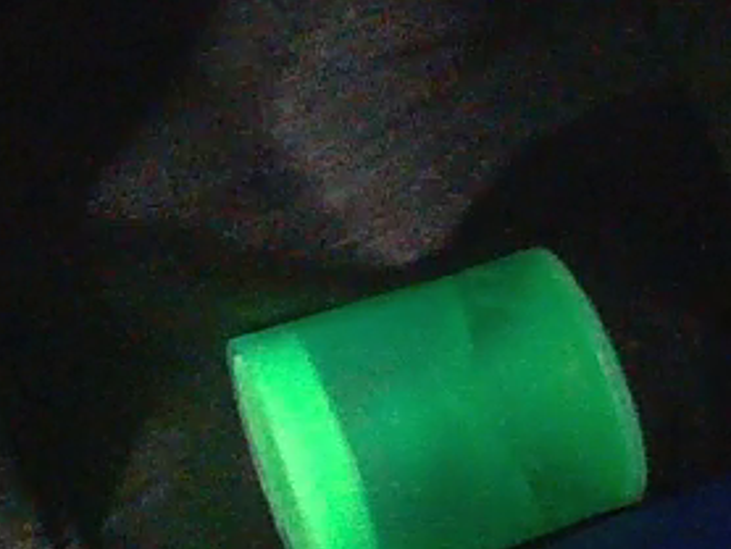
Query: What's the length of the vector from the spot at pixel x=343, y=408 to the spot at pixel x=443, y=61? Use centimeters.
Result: Around 3.9 centimeters.
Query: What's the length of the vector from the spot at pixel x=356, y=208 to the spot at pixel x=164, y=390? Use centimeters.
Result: Around 2.6 centimeters.
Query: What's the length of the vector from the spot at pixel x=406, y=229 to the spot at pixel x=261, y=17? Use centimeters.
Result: Around 2.5 centimeters.
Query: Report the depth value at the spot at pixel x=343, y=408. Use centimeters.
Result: Somewhere near 8.8 centimeters.
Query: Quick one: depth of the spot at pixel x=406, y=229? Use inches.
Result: The camera is 4.2 inches from the spot at pixel x=406, y=229.
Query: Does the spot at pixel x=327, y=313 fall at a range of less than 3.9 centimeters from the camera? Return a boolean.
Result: False
